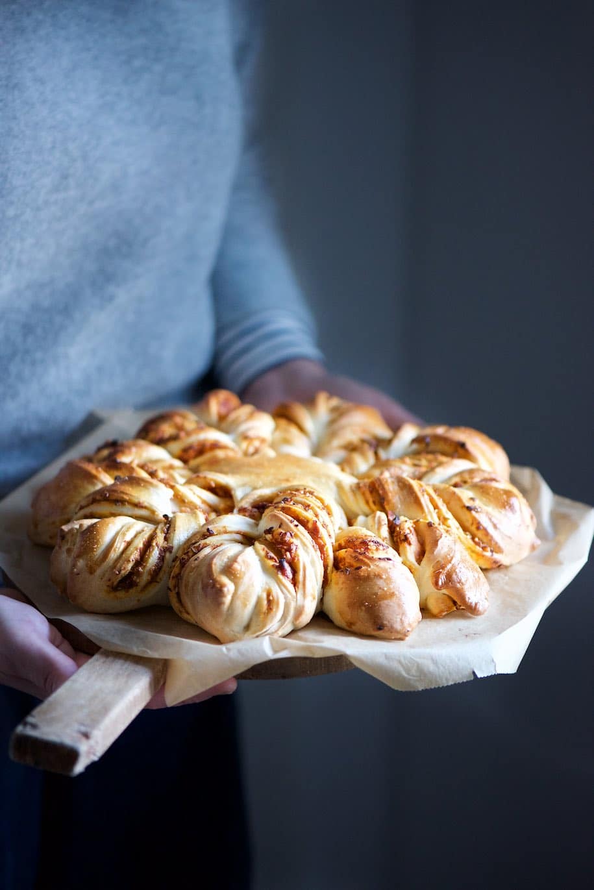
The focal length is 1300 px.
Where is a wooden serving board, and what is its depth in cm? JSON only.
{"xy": [114, 704], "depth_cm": 70.6}
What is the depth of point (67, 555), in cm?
81.5
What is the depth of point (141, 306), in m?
1.108
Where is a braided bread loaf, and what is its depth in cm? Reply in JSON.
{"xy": [286, 518], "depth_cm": 79.9}
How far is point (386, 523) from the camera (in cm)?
83.1
